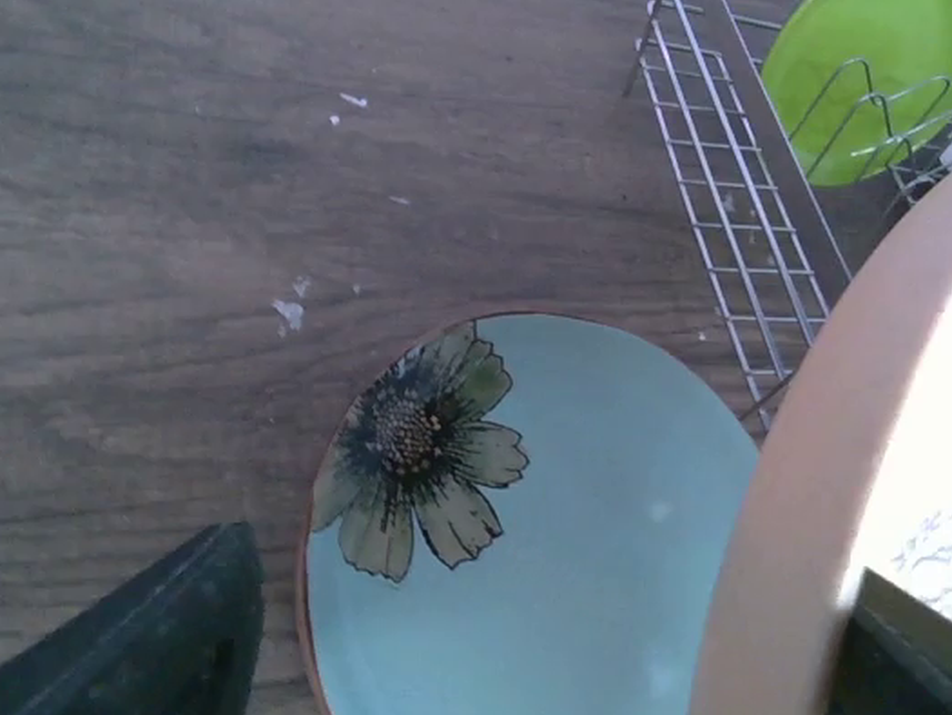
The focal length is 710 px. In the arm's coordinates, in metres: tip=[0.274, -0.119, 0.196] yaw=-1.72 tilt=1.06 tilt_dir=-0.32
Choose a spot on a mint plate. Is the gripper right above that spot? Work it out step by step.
Mint plate: at (579, 552)
Where the gripper would land: (353, 686)
Gap right in the picture ≈ 0.082 m
Gap up in the picture ≈ 0.049 m
Picture right, in the arm's axes = (cos(yaw), sin(yaw)) = (cos(-1.72), sin(-1.72)) = (-0.149, -0.989)
Picture up, in the arm's axes = (-sin(yaw), cos(yaw)) = (0.989, -0.149)
Move = gap right × picture right + gap up × picture up = 0.082 × (-0.149, -0.989) + 0.049 × (0.989, -0.149) = (0.036, -0.088) m
Goal = tip + move = (0.274, -0.119) + (0.036, -0.088) = (0.310, -0.207) m
Length of the move = √(0.036² + (-0.088)²) = 0.095 m
Lined up (within 0.02 m)? 0.095 ≥ 0.02, so no
